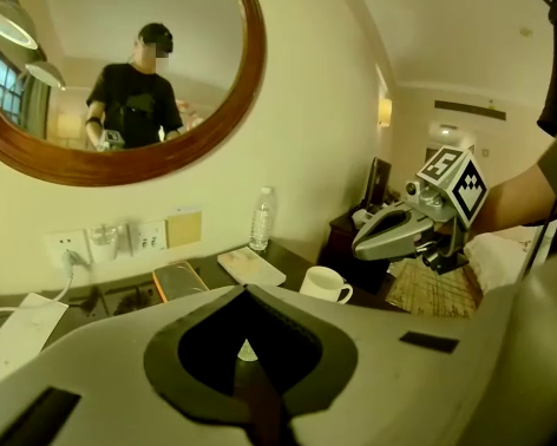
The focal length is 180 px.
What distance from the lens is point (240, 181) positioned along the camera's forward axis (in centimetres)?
53.7

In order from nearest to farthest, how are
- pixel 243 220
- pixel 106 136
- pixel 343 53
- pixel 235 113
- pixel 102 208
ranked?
pixel 106 136, pixel 102 208, pixel 235 113, pixel 243 220, pixel 343 53

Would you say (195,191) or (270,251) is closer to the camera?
(195,191)

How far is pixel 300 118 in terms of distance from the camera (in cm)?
66.8

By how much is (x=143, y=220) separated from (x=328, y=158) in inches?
37.53

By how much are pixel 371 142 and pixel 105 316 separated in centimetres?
222.2

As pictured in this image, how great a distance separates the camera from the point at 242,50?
364 millimetres

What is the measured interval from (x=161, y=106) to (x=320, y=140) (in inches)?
30.02

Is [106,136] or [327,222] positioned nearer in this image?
[106,136]

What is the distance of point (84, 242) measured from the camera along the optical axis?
9.68 inches

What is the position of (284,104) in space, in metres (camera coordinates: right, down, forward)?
(0.038, -0.432, 0.573)

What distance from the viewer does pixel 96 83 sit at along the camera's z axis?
15.9 cm

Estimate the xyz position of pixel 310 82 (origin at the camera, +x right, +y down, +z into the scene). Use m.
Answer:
(0.170, -0.612, 0.650)

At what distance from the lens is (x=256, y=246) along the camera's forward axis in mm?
614

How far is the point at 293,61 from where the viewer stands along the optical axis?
1.745 feet

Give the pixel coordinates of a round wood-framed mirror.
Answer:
(107, 1)

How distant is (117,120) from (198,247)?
15.51 inches

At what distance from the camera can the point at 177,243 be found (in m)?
0.44
